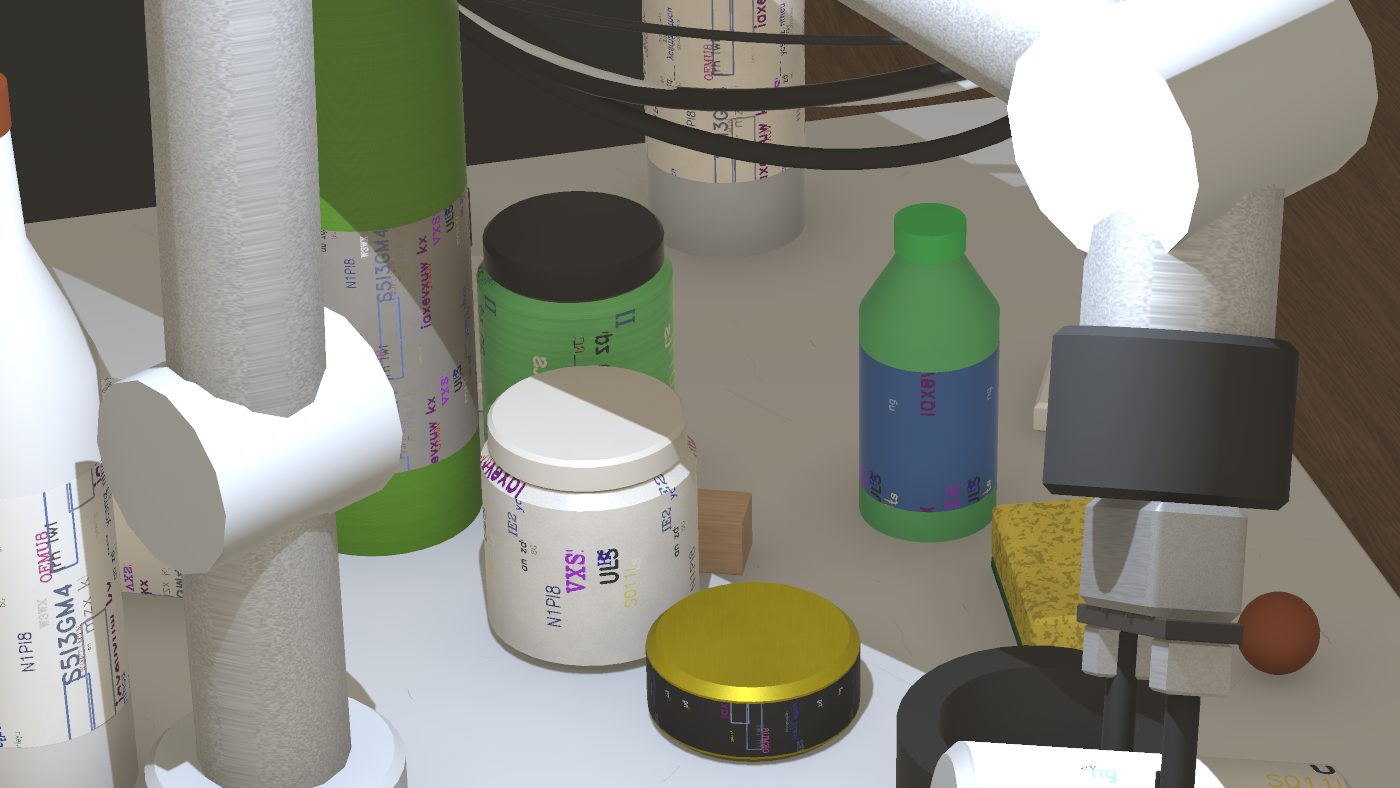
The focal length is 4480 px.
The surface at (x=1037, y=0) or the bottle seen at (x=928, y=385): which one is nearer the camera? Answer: The surface at (x=1037, y=0).
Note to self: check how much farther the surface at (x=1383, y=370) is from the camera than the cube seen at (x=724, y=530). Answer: 4.9 ft.
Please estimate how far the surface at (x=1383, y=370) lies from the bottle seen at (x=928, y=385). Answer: 5.1 ft.
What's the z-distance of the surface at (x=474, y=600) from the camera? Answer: 6.1 ft.
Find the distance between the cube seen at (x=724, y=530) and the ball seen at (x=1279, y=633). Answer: 0.8 ft.
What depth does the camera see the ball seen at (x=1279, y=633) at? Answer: 5.8 ft.
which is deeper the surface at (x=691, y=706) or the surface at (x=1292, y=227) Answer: The surface at (x=1292, y=227).
